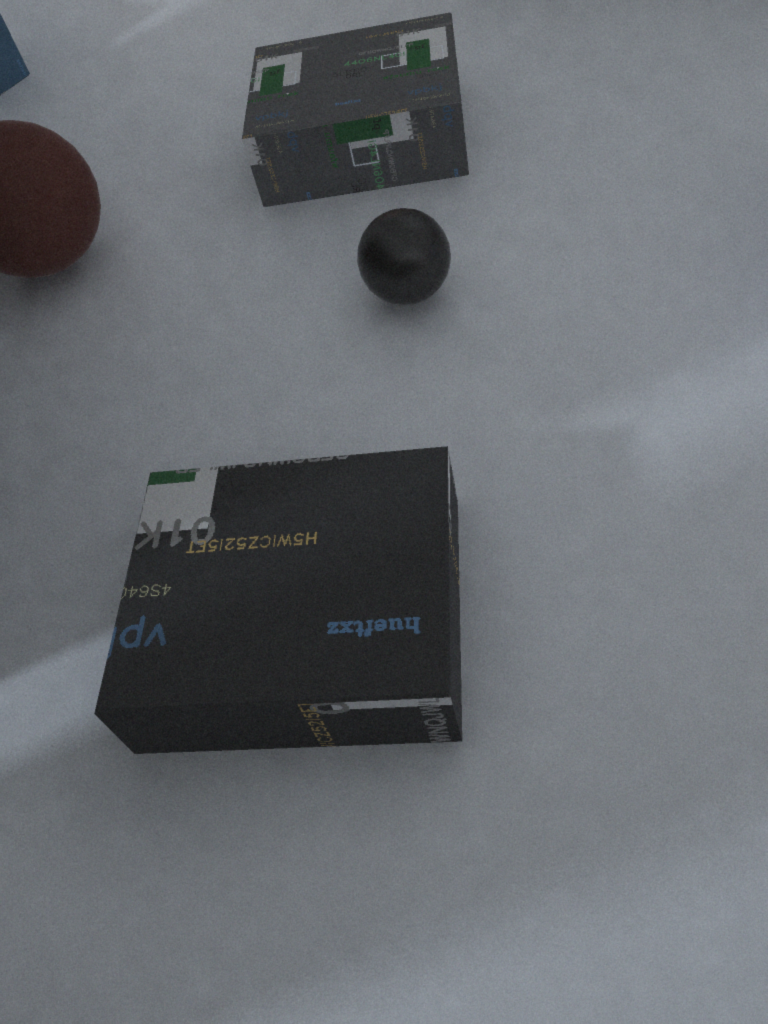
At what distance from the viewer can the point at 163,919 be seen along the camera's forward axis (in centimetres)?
21.5

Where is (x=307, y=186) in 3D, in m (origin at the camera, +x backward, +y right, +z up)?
(-0.367, -0.030, 0.128)

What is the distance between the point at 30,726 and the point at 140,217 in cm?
22.5

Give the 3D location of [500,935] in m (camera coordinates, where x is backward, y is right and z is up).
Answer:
(-0.200, 0.025, -0.091)

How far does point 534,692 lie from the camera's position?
0.232 meters

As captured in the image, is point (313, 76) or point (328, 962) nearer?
point (328, 962)

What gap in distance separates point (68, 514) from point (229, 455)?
5.4 centimetres

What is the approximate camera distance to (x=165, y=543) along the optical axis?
0.809 feet

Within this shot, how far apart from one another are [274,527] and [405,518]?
0.113 ft

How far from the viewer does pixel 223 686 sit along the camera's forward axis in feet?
0.715

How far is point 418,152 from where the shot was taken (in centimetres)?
35.6

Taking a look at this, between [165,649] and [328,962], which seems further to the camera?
[165,649]

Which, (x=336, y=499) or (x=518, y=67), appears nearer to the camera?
(x=336, y=499)

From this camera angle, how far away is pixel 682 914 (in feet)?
0.645

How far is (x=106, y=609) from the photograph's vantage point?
27.0 centimetres

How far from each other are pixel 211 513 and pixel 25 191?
0.527ft

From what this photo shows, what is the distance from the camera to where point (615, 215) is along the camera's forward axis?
0.335 m
